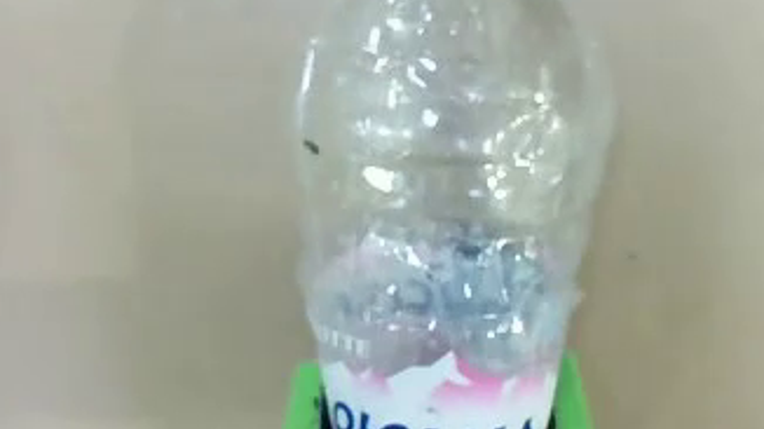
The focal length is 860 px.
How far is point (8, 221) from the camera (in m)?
0.185
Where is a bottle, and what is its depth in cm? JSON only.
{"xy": [453, 83], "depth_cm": 10.6}
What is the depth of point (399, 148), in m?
0.108
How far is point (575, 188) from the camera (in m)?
0.112
